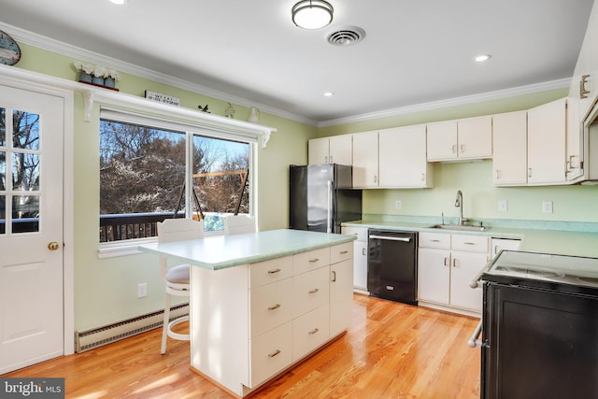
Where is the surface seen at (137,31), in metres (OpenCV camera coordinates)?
(-1.13, -1.18, 2.20)

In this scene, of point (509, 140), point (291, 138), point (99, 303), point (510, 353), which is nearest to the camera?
point (510, 353)

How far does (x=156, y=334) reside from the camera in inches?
110

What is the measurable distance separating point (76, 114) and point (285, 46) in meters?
1.73

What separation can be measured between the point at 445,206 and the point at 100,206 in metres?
3.69

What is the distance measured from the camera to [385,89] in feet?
11.2

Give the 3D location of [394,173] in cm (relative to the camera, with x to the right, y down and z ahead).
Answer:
(119, -33, 391)

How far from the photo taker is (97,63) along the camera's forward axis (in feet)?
8.43

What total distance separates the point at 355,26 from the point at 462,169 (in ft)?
7.76

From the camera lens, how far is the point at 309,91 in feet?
11.4

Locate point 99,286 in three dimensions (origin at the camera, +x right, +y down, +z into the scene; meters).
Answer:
(-1.65, 0.72, 2.60)

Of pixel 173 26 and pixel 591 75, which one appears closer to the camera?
pixel 591 75

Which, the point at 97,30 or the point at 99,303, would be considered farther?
the point at 99,303

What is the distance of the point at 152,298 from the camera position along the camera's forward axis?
2.94 metres

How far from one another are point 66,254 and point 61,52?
1537 millimetres

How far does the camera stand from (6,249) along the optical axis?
214 centimetres

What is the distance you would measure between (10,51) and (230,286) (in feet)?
7.17

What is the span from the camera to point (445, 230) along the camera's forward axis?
11.0 ft

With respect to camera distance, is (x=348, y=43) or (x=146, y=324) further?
(x=146, y=324)

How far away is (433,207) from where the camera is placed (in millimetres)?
3936

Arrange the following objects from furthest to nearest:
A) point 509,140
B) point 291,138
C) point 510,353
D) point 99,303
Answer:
1. point 291,138
2. point 509,140
3. point 99,303
4. point 510,353

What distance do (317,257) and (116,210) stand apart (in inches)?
74.0

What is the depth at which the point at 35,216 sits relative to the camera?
2.27 metres
